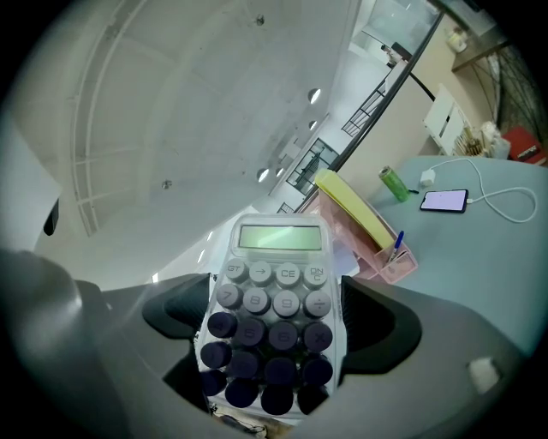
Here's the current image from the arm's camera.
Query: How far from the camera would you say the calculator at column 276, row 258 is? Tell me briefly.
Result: The camera is separated from the calculator at column 276, row 258 by 10 cm.
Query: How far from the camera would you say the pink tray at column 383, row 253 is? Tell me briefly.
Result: The camera is separated from the pink tray at column 383, row 253 by 28 cm.
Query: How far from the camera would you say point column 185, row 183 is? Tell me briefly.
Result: The camera is separated from point column 185, row 183 by 311 cm.
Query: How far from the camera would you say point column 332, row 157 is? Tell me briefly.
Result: The camera is separated from point column 332, row 157 by 670 cm.
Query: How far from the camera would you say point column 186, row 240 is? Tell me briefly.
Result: The camera is separated from point column 186, row 240 by 262 cm.
